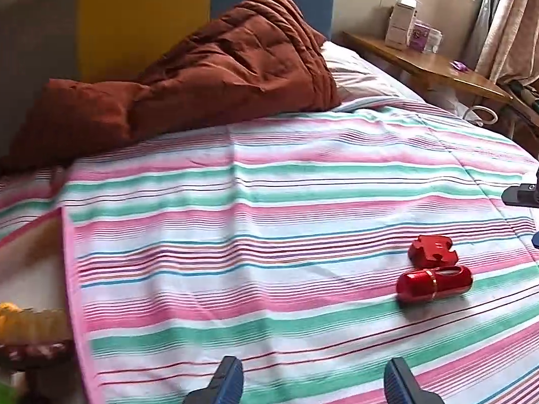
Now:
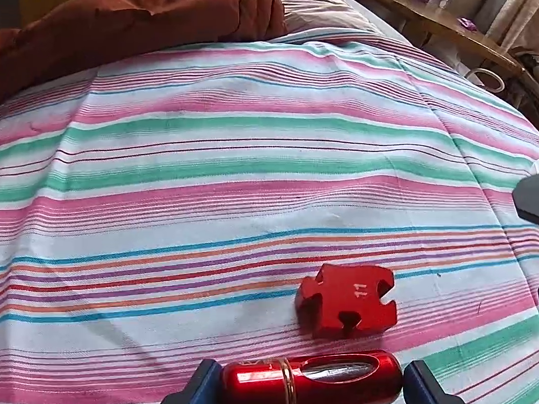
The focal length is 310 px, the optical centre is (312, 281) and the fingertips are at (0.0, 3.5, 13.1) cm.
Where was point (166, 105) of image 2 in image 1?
[297, 156]
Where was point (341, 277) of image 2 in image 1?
[429, 240]
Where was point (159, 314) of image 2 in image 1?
[344, 261]
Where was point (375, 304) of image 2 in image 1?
[447, 251]
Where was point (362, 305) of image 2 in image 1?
[441, 252]
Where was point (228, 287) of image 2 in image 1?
[374, 249]
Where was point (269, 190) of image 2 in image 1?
[377, 205]
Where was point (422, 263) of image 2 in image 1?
[462, 239]
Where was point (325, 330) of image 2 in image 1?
[428, 262]
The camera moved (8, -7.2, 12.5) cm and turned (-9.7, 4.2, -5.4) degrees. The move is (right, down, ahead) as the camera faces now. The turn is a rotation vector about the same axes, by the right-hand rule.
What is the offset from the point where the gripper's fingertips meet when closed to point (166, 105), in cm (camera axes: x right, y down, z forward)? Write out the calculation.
Match in image 1: (297, 156)
Lens distortion: too large to triangulate
Depth by eye ≈ 17.6 cm
Right of the camera ≈ -10.4 cm
Down from the camera ≈ -12.5 cm
Offset = (right, down, depth) − fingertips = (-10.4, -12.5, 17.6) − (0.0, 3.5, 13.1) = (-10.4, -16.0, 4.5) cm
Between the fingers? no
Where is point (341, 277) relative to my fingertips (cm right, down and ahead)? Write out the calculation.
Match in image 1: (429, 240)
Lens distortion: small
Corrected for the turn = (429, 240) rotated by (9.7, -4.2, 5.4) degrees = (413, 197)
Parallax in y = 197 − 277 = -80 px
Pixels from centre = 197 − 281 = -84 px
Depth = (focal length × move down − pixels from centre × move ahead) / parallax = (310 × (-7.2) − (-84) × 12.5) / (-80) = (-2232 − (-1050)) / (-80) = -1182 / (-80) = 14.8 cm
Right of the camera = (x − centre x) × depth / focal length = (341 − 312) × 14.8 / 310 = 1.4 cm
Down from the camera = (y − centre y) × depth / focal length = (277 − 281) × 14.8 / 310 = -0.2 cm
Offset = (right, down, depth) − fingertips = (1.4, -0.2, 14.8) − (0.0, 3.5, 13.1) = (1.4, -3.7, 1.7) cm
Between the fingers? no
